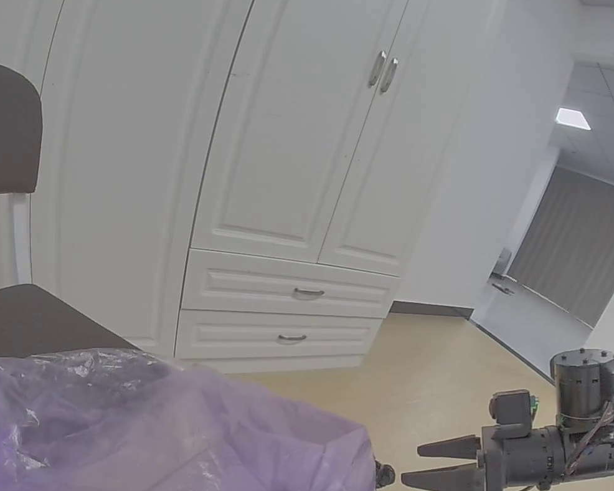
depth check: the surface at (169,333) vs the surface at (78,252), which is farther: The surface at (169,333).
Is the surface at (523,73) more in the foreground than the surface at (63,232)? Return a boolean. False
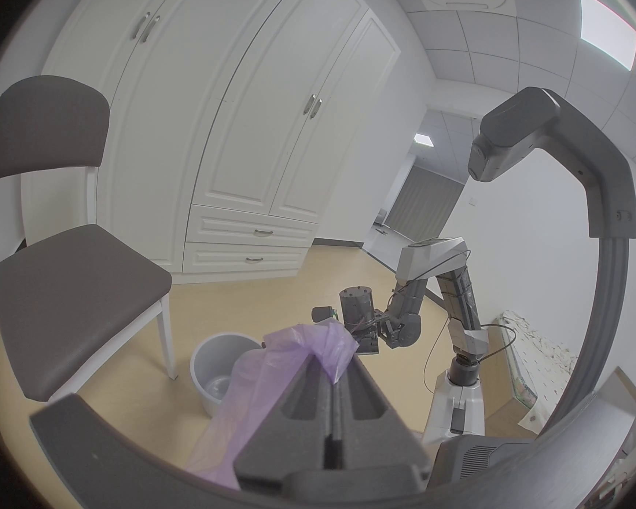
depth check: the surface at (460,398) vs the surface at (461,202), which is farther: The surface at (461,202).
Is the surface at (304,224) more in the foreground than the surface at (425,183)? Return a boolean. True
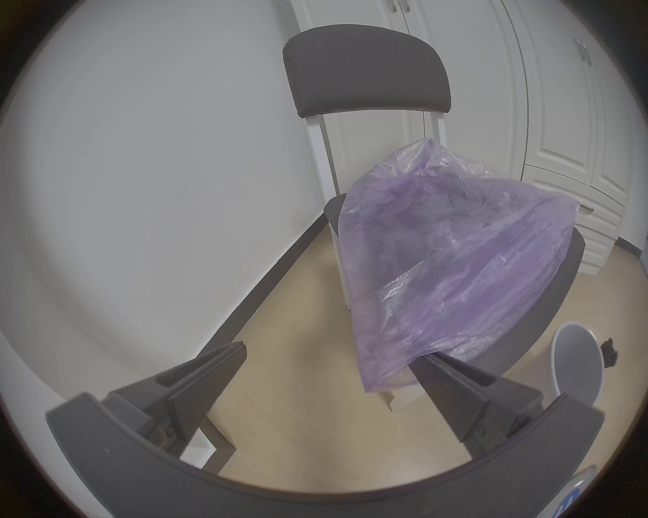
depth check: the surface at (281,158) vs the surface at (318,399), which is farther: The surface at (281,158).
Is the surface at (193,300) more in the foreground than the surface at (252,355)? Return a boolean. True
